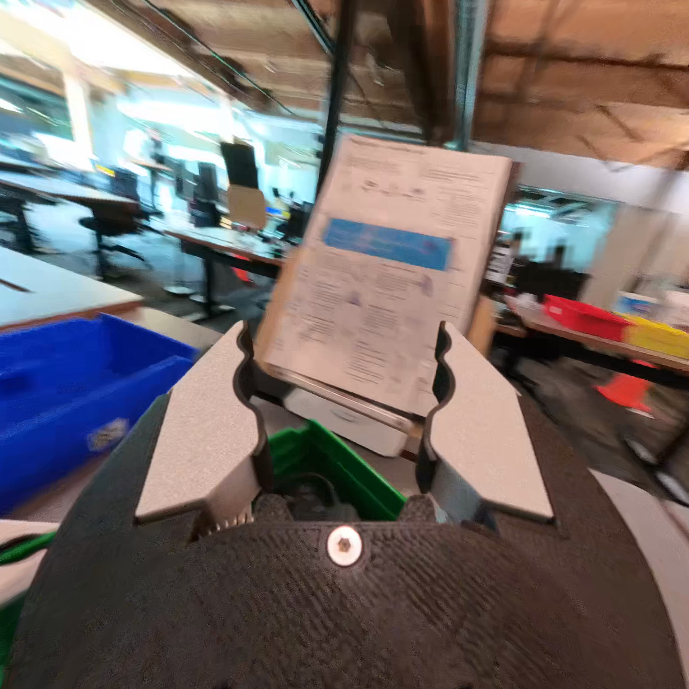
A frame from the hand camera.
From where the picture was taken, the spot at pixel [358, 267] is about 18.4in away.
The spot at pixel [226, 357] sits 4.0in from the camera.
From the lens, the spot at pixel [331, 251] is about 19.0in away.
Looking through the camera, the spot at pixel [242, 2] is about 147.5in away.
